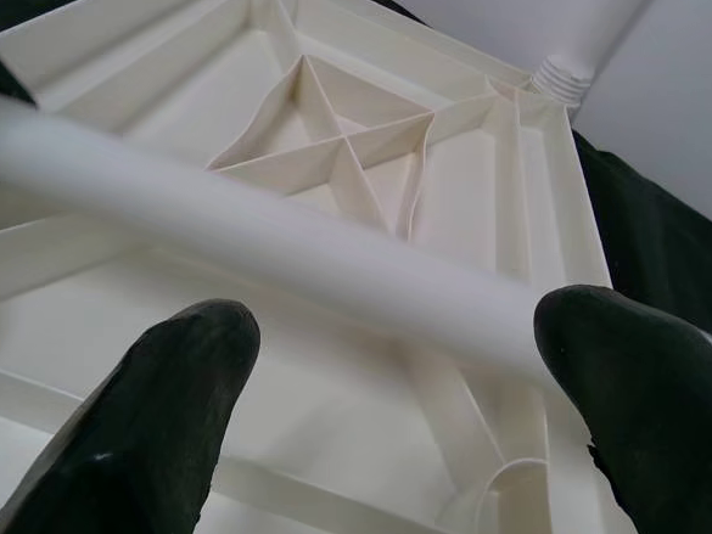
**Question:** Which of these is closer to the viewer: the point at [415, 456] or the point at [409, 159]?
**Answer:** the point at [415, 456]

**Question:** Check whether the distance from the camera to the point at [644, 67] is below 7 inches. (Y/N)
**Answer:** N

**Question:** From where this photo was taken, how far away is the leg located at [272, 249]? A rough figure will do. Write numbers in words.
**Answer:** six inches

